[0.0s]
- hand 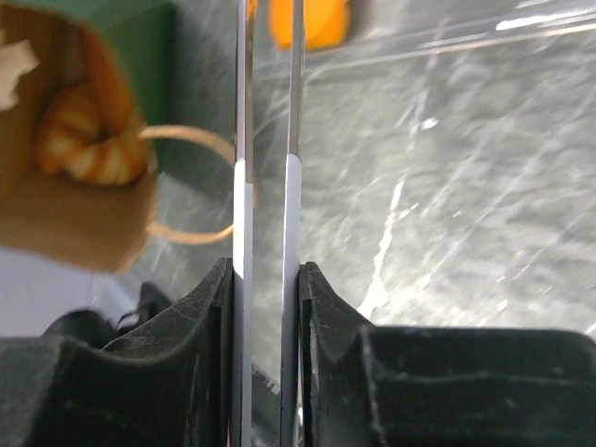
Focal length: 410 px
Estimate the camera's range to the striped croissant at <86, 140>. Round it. 36 cm
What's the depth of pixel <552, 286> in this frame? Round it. 22 cm
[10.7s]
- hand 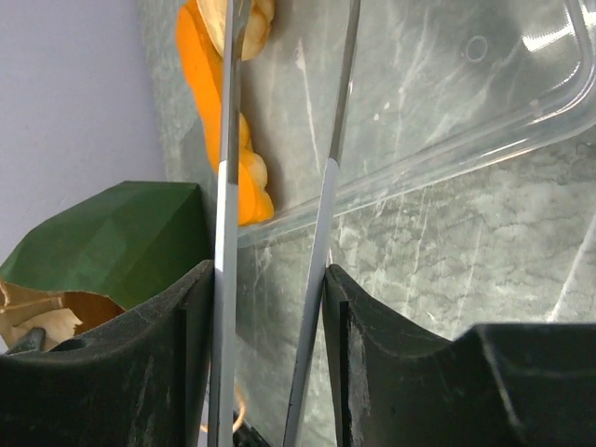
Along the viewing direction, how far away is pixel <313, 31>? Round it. 28 cm
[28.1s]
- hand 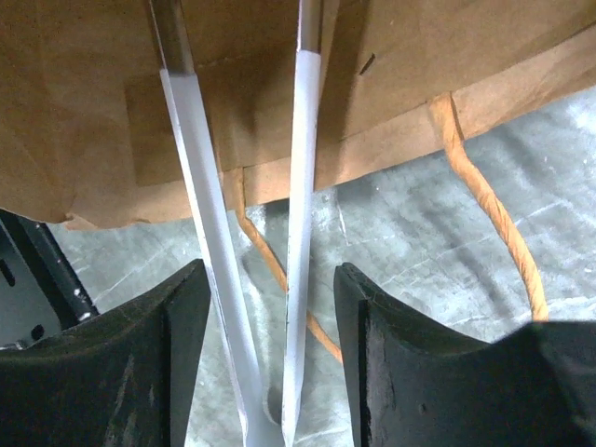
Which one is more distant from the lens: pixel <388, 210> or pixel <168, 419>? pixel <388, 210>
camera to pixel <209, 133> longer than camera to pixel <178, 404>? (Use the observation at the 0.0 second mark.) yes
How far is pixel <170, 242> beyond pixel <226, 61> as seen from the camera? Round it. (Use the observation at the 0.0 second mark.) 10 cm
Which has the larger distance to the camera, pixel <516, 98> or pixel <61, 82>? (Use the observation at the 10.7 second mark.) pixel <61, 82>
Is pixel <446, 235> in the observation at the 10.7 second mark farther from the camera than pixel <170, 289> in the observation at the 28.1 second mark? yes
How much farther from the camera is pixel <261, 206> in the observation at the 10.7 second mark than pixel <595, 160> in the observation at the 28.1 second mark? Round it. 23 cm
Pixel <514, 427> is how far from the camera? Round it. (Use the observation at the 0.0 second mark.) 3 cm
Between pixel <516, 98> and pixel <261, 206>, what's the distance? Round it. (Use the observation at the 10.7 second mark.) 22 cm
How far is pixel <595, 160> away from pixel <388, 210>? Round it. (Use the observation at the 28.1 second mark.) 6 cm
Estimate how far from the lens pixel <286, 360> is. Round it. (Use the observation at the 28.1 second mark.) 15 cm
